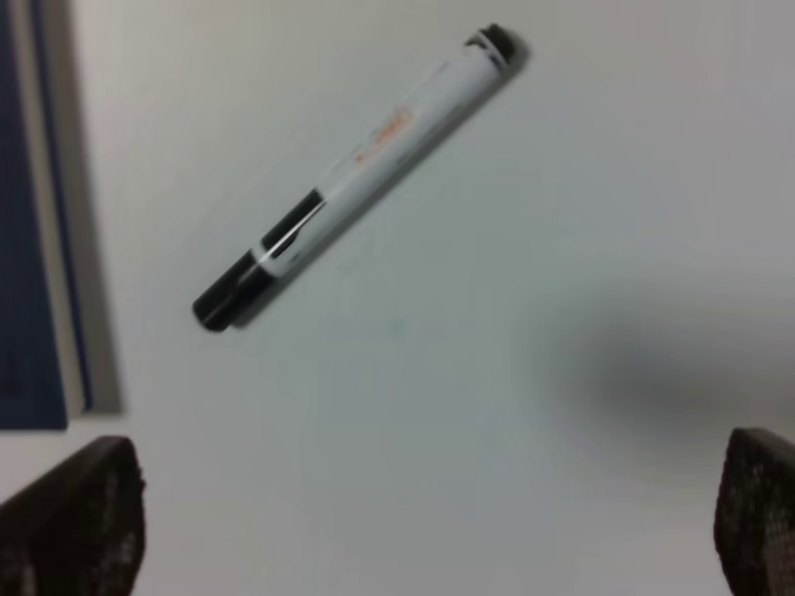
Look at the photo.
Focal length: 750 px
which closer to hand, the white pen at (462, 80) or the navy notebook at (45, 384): white pen
